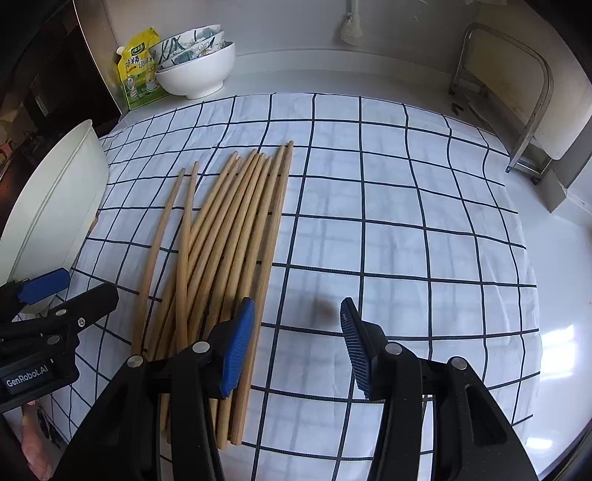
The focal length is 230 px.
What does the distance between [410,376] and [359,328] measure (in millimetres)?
34

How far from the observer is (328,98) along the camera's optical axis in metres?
0.192

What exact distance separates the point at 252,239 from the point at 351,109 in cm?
16.2

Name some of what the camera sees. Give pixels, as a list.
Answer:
- white kitchen counter [562,333]

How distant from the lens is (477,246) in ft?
0.449

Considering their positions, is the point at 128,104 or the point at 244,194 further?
the point at 128,104

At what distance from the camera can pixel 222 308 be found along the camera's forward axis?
129 mm

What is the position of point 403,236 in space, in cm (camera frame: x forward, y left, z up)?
(14.7, -7.4, 1.1)

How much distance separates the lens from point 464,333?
11.2 cm

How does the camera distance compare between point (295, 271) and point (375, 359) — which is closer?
point (375, 359)

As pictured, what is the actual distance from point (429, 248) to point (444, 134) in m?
0.129

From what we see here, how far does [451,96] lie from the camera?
0.261 meters

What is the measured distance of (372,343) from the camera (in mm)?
81

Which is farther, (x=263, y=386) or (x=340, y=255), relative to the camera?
(x=340, y=255)

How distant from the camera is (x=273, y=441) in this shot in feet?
0.316

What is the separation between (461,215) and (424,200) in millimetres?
36

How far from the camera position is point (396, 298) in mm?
129

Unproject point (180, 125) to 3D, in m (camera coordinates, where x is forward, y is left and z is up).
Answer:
(0.227, 0.146, 0.159)
